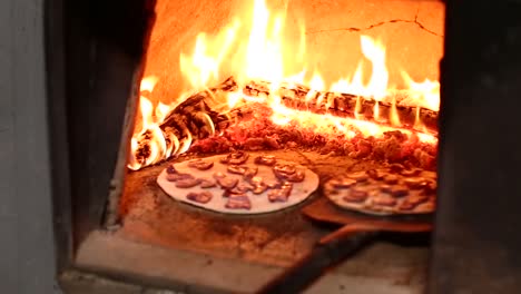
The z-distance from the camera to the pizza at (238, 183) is 233 cm.
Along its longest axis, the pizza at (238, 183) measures 28 cm.
